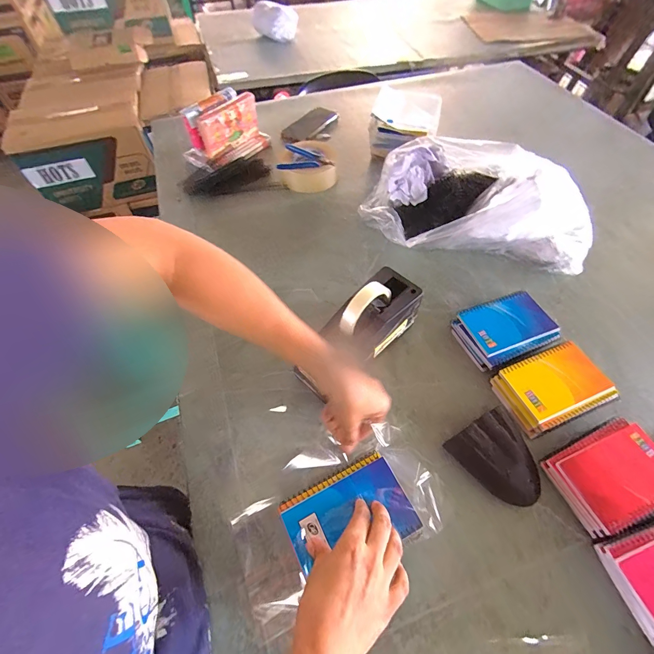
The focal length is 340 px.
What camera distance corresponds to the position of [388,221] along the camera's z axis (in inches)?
25.21

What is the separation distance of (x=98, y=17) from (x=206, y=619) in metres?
2.617

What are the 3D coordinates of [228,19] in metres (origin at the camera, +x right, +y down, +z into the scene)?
(-0.574, -1.795, 1.973)

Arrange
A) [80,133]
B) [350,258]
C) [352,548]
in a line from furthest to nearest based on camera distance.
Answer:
1. [80,133]
2. [350,258]
3. [352,548]

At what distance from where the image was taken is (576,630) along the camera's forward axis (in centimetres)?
35.3

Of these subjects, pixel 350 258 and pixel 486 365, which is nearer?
pixel 486 365

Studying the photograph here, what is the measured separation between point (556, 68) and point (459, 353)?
2.435 metres

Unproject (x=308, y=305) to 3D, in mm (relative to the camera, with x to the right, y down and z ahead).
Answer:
(-34, -38, 615)

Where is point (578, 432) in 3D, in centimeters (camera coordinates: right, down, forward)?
(34.1, 14.3, 45.8)

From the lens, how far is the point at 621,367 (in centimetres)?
52.0

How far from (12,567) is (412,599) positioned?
0.364 meters

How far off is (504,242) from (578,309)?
0.558 ft

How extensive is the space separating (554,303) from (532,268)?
0.091 metres

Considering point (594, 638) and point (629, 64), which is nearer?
point (594, 638)

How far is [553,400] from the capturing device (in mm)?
458

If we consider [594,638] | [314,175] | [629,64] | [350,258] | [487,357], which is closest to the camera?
[594,638]

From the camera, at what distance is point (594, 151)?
83.2 cm

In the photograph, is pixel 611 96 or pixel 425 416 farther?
pixel 611 96

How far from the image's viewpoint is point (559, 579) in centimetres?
37.6

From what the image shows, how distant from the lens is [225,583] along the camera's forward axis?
1.256ft

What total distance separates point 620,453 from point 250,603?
0.473 m

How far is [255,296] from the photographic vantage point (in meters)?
0.309

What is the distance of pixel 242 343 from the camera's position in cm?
54.9
